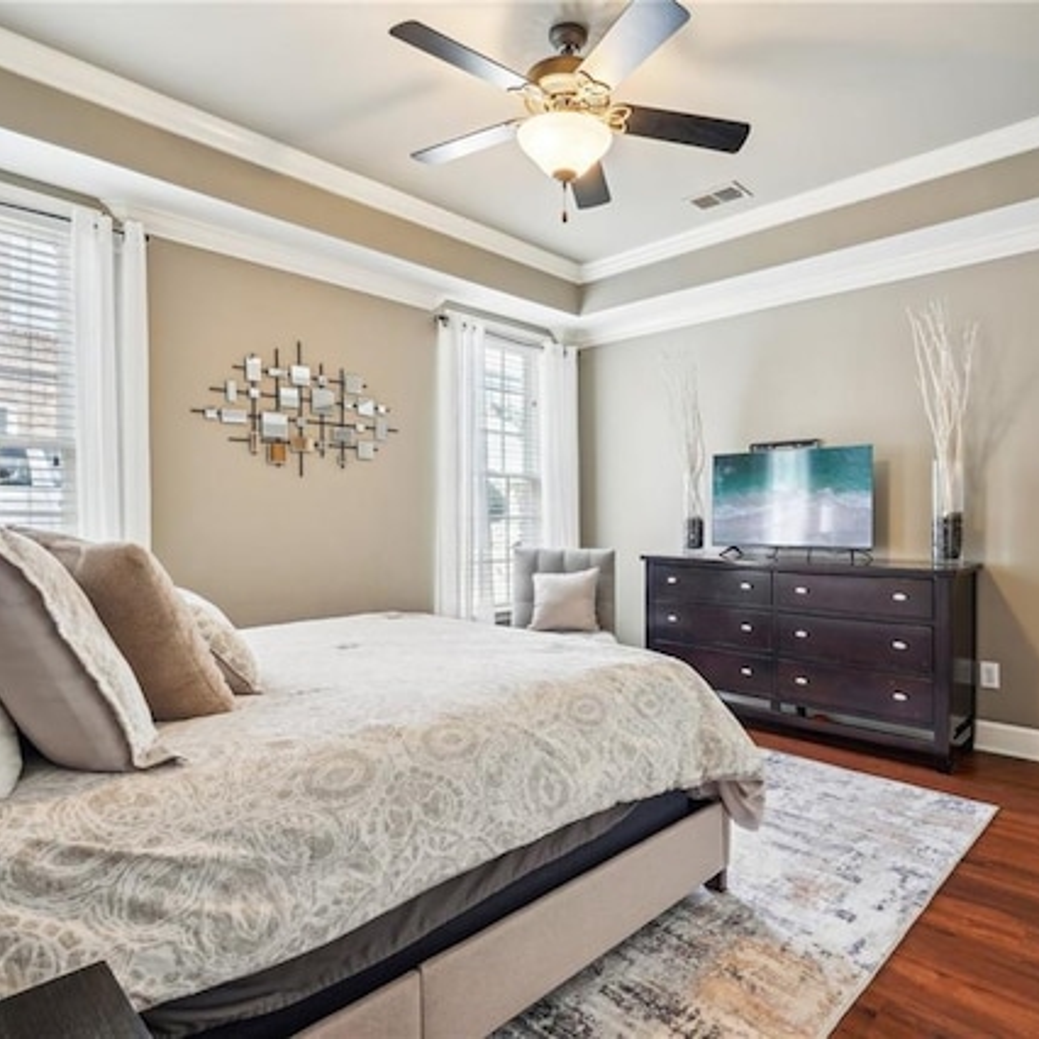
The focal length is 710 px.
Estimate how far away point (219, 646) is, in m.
1.799
